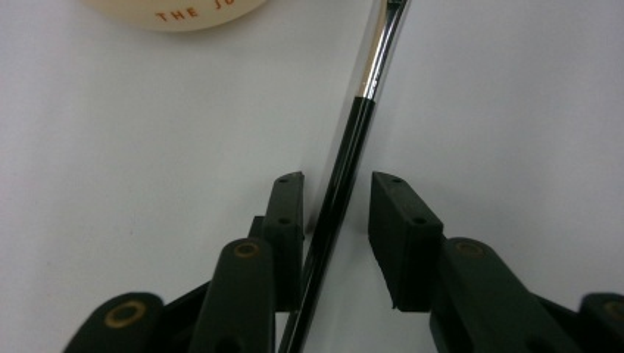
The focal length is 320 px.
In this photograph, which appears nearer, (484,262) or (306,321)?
(484,262)

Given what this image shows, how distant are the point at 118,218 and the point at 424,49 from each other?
5.15 inches

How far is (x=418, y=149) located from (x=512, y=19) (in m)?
0.056

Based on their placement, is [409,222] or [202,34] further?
[202,34]

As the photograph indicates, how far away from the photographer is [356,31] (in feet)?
0.377

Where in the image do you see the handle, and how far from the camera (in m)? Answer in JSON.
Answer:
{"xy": [361, 125], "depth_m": 0.115}

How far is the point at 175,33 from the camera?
0.120 meters

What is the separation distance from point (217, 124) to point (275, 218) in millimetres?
59

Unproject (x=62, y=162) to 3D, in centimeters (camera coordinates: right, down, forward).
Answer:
(-9.8, -0.6, 12.4)

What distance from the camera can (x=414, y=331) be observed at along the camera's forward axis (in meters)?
0.115

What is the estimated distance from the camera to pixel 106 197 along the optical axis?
12.3 centimetres

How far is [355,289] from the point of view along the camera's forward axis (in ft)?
0.383

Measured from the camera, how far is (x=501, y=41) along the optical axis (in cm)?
11.2

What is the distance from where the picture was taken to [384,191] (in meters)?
0.085

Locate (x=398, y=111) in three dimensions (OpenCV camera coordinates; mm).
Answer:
(31, -24, 115)

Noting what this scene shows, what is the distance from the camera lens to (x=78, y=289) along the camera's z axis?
0.124 metres

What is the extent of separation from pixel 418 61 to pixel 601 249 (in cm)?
9.2
